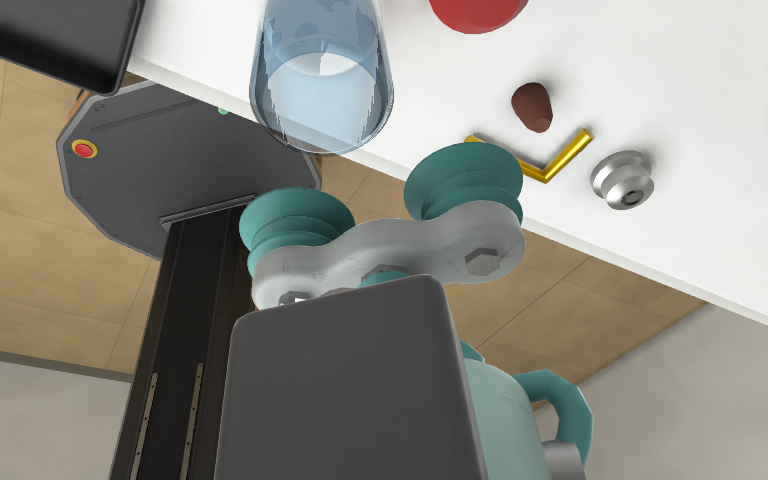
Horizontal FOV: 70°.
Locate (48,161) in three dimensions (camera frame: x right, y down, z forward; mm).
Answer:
(-886, -207, 1454)

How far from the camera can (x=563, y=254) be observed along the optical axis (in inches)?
76.08

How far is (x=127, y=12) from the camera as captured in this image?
329 mm

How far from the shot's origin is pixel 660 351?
2.37 metres

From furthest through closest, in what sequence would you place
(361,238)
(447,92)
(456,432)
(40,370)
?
1. (40,370)
2. (447,92)
3. (361,238)
4. (456,432)

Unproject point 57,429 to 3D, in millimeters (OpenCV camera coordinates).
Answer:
(-1234, 716, 2079)

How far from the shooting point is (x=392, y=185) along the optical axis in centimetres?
162.2

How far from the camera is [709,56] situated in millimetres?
390

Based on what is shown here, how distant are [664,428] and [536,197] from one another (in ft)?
7.22

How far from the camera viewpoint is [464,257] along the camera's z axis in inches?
5.27

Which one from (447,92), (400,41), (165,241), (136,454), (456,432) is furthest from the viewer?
(165,241)

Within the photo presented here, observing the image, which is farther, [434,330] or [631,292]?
[631,292]

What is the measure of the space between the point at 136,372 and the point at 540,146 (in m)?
0.88

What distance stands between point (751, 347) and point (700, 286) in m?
1.81

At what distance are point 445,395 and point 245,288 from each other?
1.09 metres

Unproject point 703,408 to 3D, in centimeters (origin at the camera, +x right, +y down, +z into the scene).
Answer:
(124.5, 65.7, 214.4)

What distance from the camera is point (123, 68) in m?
0.34

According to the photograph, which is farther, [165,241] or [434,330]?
[165,241]

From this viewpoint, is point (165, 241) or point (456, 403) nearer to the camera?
point (456, 403)

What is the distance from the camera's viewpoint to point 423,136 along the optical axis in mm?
420

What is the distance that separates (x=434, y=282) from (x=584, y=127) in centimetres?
39.2

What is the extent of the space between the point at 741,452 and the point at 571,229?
6.558 ft

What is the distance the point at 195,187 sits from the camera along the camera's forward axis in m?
1.23
